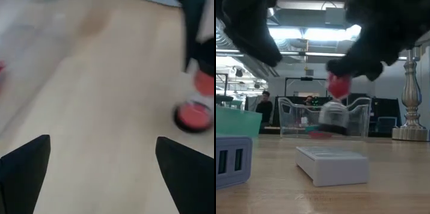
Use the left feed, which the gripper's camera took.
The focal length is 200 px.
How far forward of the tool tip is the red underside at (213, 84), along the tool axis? Still 5.2 centimetres.
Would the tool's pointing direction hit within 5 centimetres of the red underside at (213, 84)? no
